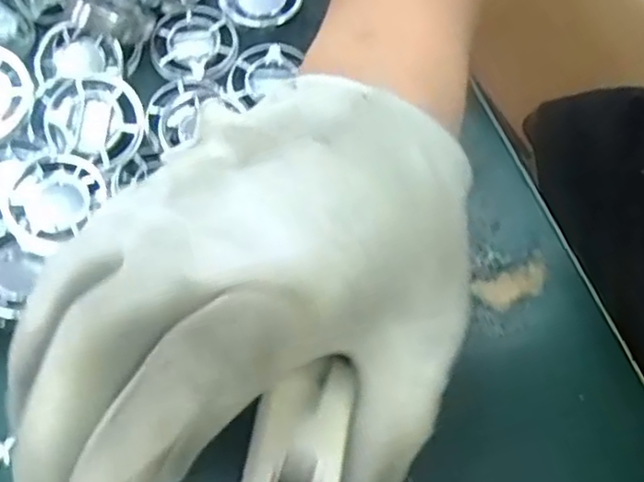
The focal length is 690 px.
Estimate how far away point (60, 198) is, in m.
0.26
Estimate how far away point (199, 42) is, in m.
0.31
